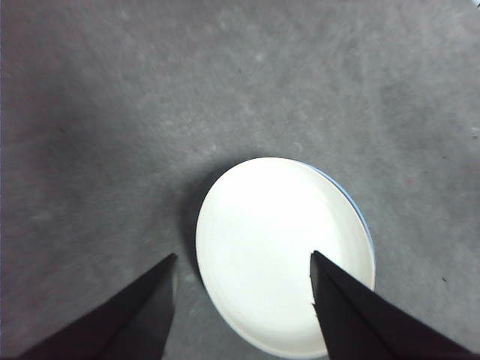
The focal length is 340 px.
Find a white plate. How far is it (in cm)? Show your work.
Position in the image: (272, 210)
Edges: (229, 325), (333, 180)
Span in pixels = √((333 − 229)² + (325 − 180)²) = 178 px
Physical span ≈ 19.4 cm
Distance from the camera = focal length × physical span / span in pixels = 340 × 19.4 / 178 = 37.1 cm
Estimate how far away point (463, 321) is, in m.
0.41
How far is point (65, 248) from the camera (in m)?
0.31
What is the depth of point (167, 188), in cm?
36.3
